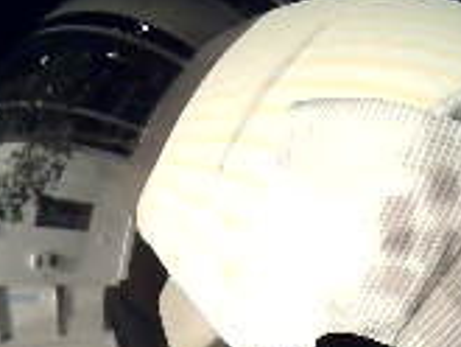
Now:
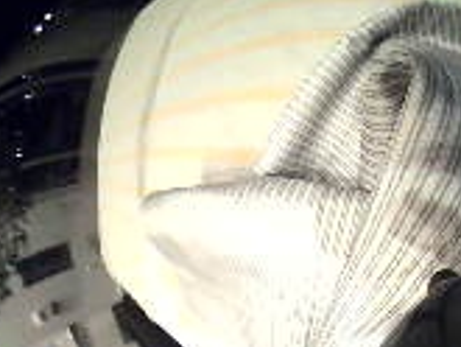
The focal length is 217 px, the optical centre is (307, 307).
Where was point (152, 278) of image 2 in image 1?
[200, 225]
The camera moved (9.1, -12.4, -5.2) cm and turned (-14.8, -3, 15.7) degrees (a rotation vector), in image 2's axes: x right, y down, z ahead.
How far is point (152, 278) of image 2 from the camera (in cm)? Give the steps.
In image 1: (200, 225)
Lens distortion: too large to triangulate
Depth by eye ~ 38.3 cm
